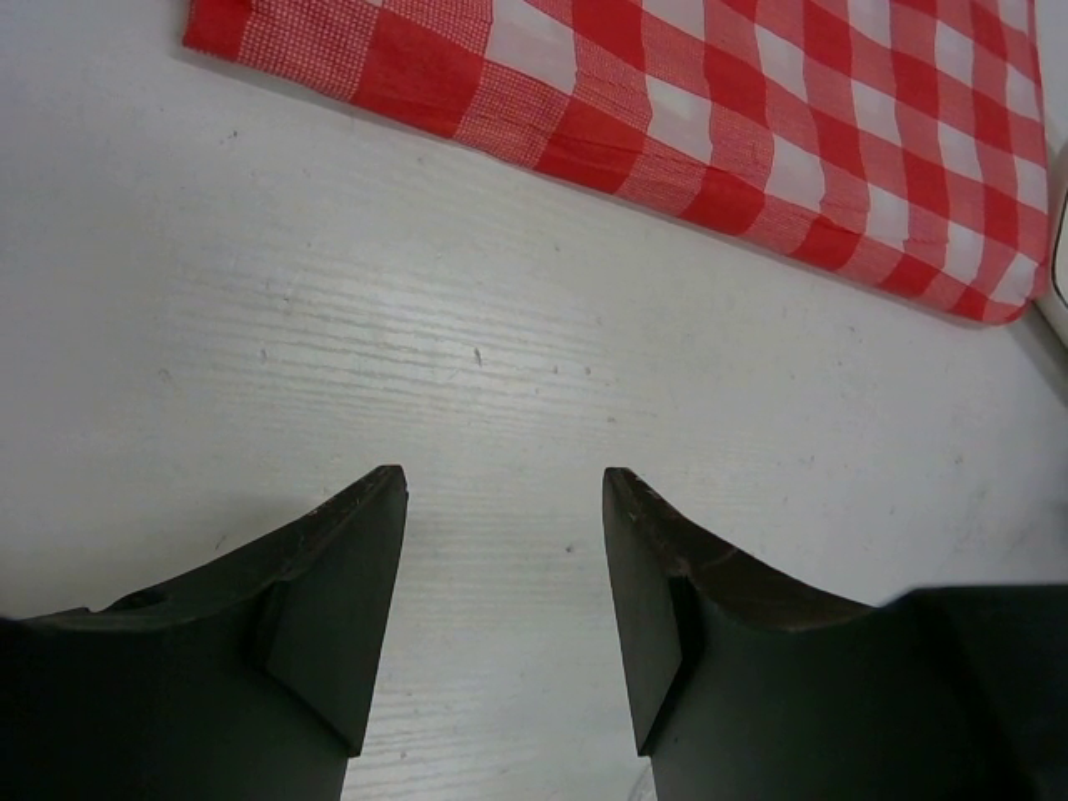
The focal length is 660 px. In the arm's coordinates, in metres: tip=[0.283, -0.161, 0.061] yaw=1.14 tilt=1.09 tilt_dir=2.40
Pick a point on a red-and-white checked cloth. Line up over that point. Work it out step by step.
Red-and-white checked cloth: pixel (861, 137)
Going straight down, the gripper lands at: (420, 483)
Gap right in the picture ≈ 0.206 m
Gap up in the picture ≈ 0.161 m
Picture right, in the arm's axes = (cos(yaw), sin(yaw)) = (cos(1.14), sin(1.14)) = (0.418, 0.909)
Picture up, in the arm's axes = (-sin(yaw), cos(yaw)) = (-0.909, 0.418)
Move = gap right · picture right + gap up · picture up = 0.206 · (0.418, 0.909) + 0.161 · (-0.909, 0.418) = (-0.060, 0.255) m
Target = tip + move = (0.283, -0.161) + (-0.060, 0.255) = (0.223, 0.094) m
Distance to move = √((-0.060)² + 0.255²) = 0.262 m
Lined up before moving (within 0.02 m)? 0.262 ≥ 0.02, so no
